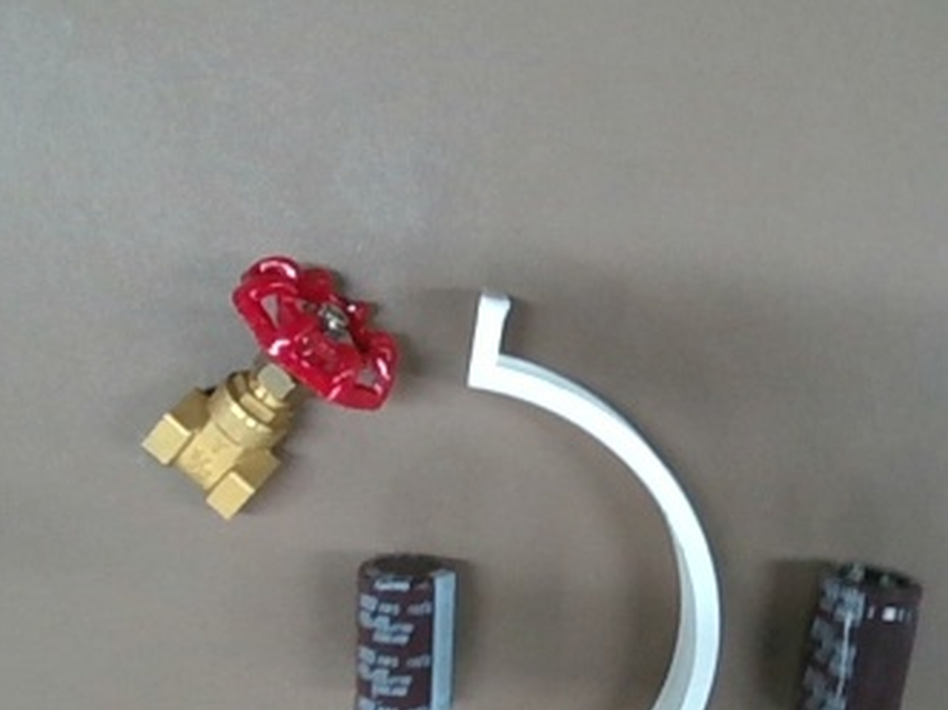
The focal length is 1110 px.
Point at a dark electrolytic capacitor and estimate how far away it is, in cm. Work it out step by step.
Position in the image: (863, 628)
Edge pixels: (806, 662), (902, 680)
Size in the image = sqrt((902 - 806)^2 + (680 - 662)^2) = 98 px
Real size: about 2.8 cm
Distance from the camera = focal length * real size / size in the image = 1110 * 2.8 / 98 = 31.7 cm
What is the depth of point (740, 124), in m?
0.322
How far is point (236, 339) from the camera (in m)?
0.336
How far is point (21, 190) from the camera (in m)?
0.327
